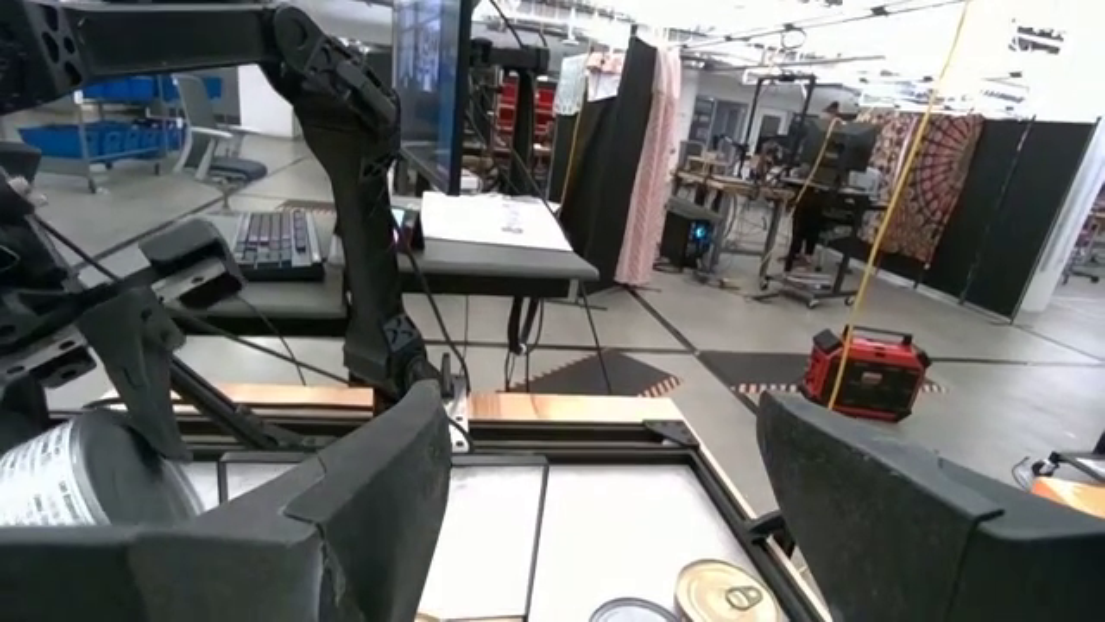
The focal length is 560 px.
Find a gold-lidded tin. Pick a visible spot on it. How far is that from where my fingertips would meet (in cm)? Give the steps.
Where the fingertips would meet: at (612, 409), depth ≈ 10.9 cm
Gold-lidded tin: at (722, 595), depth ≈ 46.8 cm
Forward = object depth − fingertip depth = 46.8 − 10.9 = 35.9 cm
Right of the fingertips ≈ 12.7 cm
Down from the fingertips ≈ 21.8 cm
Distance = √(forward² + right² + down²) = √(35.9² + 12.7² + 21.8²) = 43.9 cm
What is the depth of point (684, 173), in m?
5.11
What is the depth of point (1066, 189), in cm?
446.8
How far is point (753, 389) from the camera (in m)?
2.96
